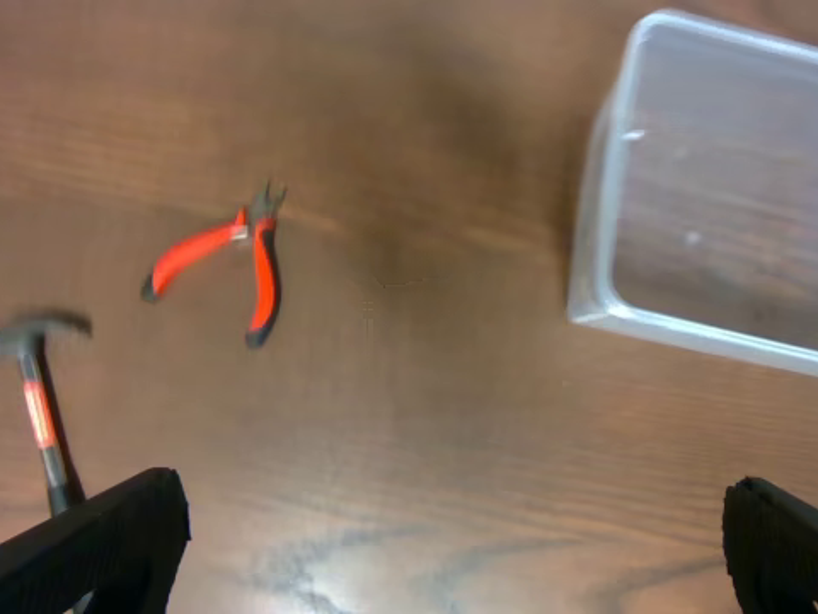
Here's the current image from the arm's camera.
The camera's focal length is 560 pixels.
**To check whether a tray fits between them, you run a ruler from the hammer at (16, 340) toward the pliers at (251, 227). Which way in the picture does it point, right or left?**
Right

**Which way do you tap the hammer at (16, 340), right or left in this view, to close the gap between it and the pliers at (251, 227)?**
Right

